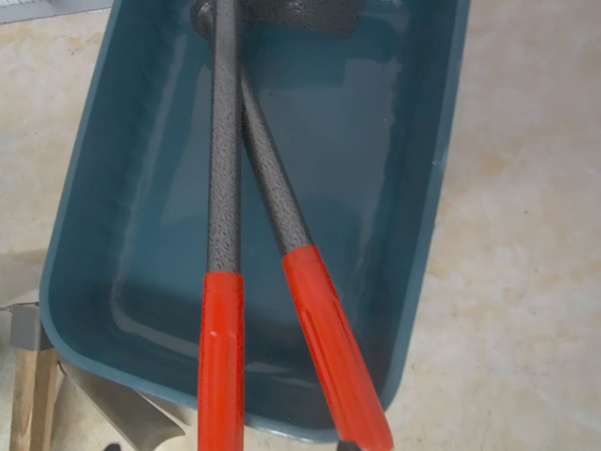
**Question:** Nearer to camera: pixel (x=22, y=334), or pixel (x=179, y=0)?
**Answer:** Pixel (x=22, y=334).

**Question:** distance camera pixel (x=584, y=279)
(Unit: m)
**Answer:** 0.288 meters.

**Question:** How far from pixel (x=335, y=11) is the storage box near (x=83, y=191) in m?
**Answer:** 0.250 meters.

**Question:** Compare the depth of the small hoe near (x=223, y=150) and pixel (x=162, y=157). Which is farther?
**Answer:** Pixel (x=162, y=157).

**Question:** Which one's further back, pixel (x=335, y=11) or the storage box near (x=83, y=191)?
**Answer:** Pixel (x=335, y=11).

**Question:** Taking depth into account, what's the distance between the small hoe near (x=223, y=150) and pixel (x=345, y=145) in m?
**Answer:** 0.121 meters.

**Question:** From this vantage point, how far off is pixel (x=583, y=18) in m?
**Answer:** 0.335 meters.

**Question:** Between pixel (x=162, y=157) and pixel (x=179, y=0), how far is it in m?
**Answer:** 0.141 meters.

